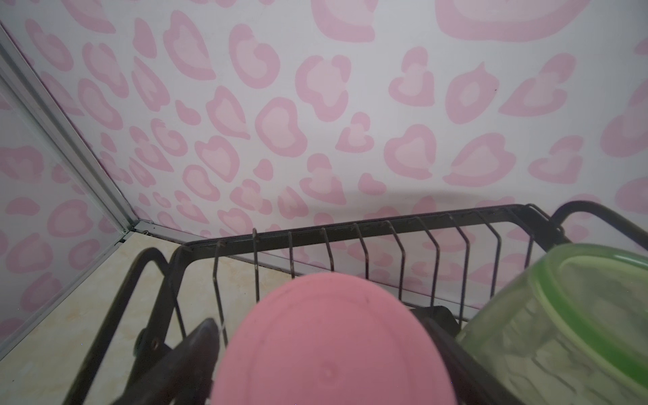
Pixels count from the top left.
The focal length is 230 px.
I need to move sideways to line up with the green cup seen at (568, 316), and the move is 0.089 metres to the right.
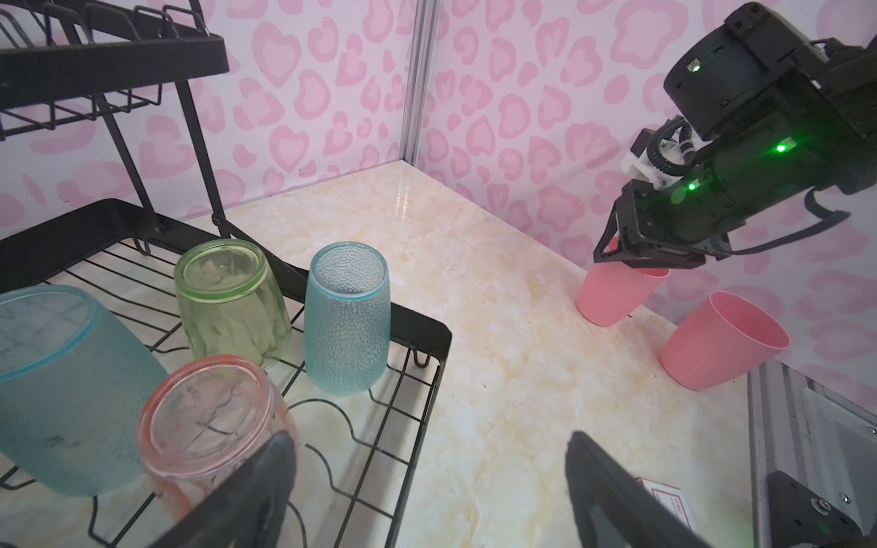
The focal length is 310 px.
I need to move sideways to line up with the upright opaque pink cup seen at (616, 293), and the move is 0.246 metres to the right.
